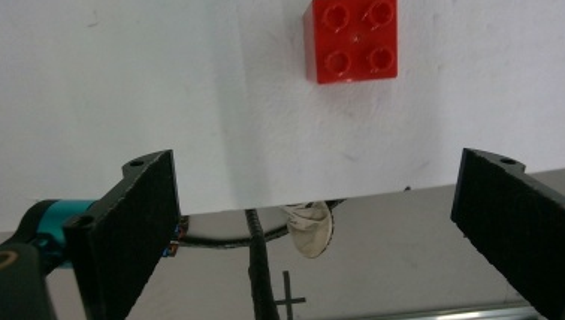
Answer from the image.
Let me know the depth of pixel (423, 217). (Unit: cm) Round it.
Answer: 78 cm
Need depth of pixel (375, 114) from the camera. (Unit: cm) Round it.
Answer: 17 cm
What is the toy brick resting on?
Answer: On the white tabletop.
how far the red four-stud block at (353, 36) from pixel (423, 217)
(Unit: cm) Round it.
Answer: 76 cm
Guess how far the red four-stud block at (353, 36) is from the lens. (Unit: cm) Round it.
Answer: 12 cm
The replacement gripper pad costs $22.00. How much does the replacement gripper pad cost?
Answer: $22.00
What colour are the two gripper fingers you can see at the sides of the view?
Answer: The gripper fingers are black.
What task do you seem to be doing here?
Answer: I seem to be reaching down to pick up a toy brick from a white surface.
